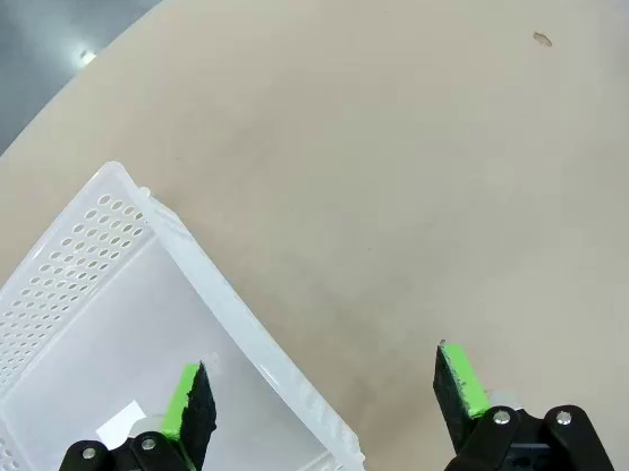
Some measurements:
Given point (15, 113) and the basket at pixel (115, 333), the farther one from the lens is point (15, 113).
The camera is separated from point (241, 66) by 10.8 inches.
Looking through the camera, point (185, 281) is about 10.2 inches away.
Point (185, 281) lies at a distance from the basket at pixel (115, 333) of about 2.7 inches.
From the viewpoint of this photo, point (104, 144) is 11.1 inches away.
